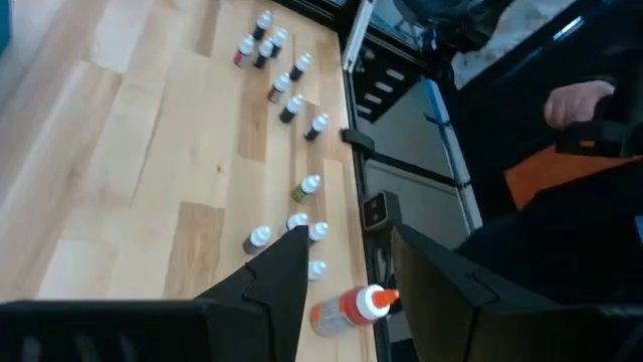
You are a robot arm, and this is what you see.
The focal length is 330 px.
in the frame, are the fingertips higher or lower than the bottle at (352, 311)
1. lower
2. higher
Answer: 2
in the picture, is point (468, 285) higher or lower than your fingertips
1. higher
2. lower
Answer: 2
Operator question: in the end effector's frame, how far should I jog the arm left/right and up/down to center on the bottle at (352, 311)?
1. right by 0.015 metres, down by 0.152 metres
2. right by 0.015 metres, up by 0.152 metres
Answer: 1
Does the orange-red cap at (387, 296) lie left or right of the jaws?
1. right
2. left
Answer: 1
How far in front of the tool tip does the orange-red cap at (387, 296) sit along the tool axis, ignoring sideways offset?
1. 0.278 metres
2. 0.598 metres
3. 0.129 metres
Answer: 3
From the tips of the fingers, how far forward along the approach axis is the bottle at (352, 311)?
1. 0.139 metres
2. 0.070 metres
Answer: 1
